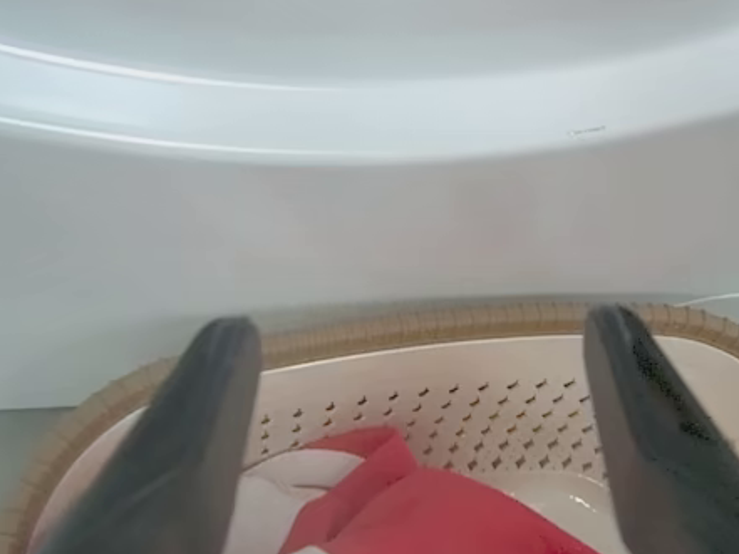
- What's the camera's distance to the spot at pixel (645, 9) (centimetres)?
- Maybe 18.7 centimetres.
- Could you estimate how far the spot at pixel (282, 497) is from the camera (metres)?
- The depth is 0.258 metres.
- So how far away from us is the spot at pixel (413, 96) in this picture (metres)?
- Close to 0.201 metres.
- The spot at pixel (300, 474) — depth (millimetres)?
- About 277 millimetres from the camera.
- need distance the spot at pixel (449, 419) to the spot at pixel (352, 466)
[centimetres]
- About 6.5 centimetres.
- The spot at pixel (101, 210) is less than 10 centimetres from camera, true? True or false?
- False
